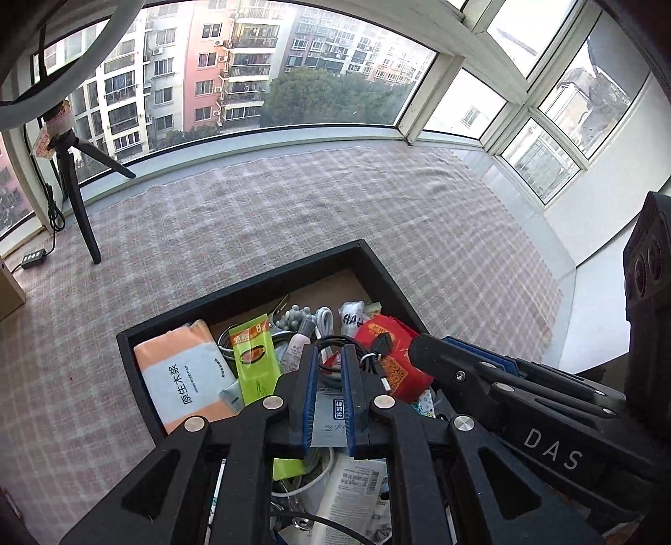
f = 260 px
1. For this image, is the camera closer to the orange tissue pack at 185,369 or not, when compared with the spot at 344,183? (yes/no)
Yes.
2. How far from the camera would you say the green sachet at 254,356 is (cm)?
It's 22.2 centimeters away.
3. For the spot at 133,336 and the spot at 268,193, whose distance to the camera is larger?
I think the spot at 268,193.
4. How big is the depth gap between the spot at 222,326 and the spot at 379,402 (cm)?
19.1 centimeters behind.
